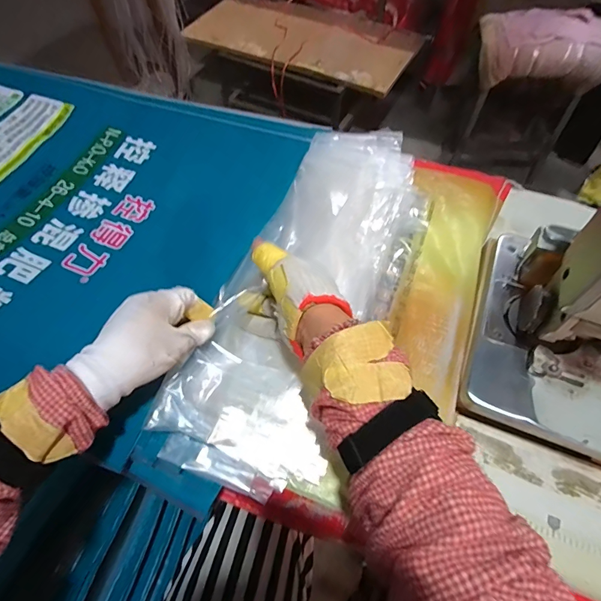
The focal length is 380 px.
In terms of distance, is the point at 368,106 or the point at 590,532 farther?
the point at 368,106

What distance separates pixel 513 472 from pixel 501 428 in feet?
0.15

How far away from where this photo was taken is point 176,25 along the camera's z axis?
169.8cm

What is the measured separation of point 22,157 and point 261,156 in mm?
360

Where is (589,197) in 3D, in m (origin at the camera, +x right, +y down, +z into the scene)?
(0.254, -0.090, 0.334)

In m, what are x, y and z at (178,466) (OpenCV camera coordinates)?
(-0.113, 0.153, 0.348)

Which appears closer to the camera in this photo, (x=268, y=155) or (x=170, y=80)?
(x=268, y=155)

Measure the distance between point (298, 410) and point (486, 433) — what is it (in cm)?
20.5

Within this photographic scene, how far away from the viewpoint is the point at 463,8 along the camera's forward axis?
5.562ft

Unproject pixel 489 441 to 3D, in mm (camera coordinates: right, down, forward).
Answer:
(199, 149, 400)

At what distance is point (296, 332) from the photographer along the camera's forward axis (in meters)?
0.33

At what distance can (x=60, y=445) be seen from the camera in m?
0.28

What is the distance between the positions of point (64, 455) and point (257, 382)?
0.557 feet

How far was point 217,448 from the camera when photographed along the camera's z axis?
351mm

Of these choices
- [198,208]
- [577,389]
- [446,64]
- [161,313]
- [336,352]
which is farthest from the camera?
[446,64]

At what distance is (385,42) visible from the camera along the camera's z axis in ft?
5.24

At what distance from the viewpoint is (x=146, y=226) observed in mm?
502

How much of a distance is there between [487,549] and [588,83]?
1666 mm

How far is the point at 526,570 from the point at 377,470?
89mm

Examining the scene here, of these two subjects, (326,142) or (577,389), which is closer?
(577,389)

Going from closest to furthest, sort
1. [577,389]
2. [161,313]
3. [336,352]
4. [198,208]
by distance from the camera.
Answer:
[336,352], [161,313], [577,389], [198,208]

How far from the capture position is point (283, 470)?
35.3cm

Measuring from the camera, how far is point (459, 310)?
0.45 metres
